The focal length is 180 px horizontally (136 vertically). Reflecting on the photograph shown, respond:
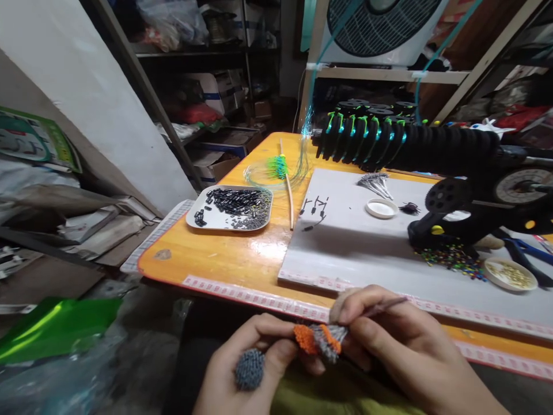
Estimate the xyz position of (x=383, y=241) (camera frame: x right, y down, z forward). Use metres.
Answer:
(0.164, 0.068, 0.276)

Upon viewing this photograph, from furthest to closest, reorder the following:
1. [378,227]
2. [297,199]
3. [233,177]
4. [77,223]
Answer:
1. [77,223]
2. [233,177]
3. [297,199]
4. [378,227]

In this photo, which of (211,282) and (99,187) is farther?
(99,187)

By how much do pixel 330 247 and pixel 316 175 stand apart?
0.228m

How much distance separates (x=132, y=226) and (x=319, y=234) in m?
0.905

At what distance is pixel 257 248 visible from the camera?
280mm

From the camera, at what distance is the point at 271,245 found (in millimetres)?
283

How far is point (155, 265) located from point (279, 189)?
270 mm

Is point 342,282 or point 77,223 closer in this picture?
point 342,282

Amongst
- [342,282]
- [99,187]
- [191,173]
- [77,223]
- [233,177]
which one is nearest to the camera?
[342,282]

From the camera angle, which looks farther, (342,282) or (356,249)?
(356,249)

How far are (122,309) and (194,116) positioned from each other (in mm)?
1244

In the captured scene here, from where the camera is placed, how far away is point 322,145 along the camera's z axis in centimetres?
18.9

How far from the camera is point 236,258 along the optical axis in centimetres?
26.6

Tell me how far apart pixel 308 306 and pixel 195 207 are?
0.264 meters

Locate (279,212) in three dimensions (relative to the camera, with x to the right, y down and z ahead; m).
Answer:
(0.007, 0.011, 0.342)

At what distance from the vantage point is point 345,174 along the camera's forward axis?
1.345 feet

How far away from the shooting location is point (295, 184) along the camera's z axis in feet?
1.348

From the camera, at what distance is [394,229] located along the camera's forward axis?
29.4 centimetres

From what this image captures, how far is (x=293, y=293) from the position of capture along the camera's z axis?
230 millimetres

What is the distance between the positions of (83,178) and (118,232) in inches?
12.10

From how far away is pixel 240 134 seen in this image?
4.478ft

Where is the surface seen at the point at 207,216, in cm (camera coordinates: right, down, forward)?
(-12.0, 2.0, 32.6)
